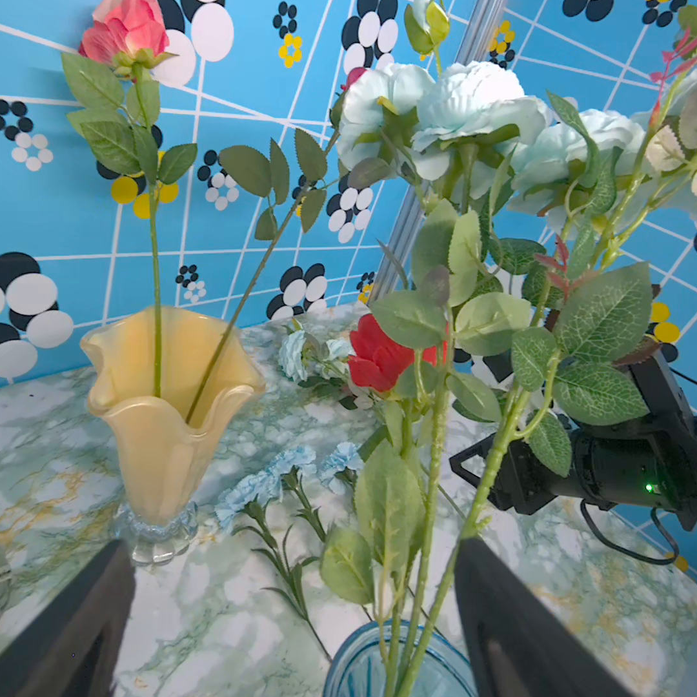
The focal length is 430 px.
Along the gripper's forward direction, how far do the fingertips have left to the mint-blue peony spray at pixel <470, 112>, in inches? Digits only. 7.3
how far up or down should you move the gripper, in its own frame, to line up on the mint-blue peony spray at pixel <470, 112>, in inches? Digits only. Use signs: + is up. 2.9
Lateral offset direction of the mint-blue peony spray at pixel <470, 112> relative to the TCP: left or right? right
